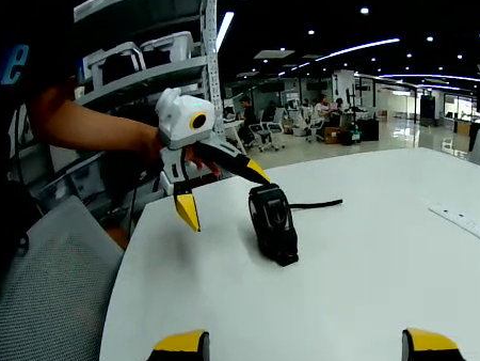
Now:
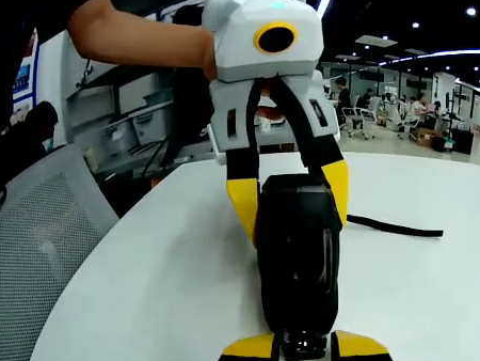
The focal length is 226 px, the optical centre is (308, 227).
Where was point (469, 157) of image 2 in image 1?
[378, 143]
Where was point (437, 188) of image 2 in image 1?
[338, 177]
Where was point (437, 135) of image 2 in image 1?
[343, 130]
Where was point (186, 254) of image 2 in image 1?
[199, 249]
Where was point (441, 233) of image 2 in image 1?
[341, 200]
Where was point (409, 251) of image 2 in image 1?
[324, 214]
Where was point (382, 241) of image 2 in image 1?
[308, 213]
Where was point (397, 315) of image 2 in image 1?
[325, 239]
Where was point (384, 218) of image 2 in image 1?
[306, 202]
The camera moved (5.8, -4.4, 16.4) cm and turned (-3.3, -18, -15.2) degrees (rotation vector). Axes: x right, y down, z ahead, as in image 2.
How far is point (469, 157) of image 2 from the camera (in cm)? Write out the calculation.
Match in image 1: (378, 143)
Lens distortion: too large to triangulate
Depth ≈ 341.5 cm
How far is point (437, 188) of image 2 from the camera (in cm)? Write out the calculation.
Match in image 1: (338, 177)
Lens distortion: too large to triangulate
Depth ≈ 34.0 cm
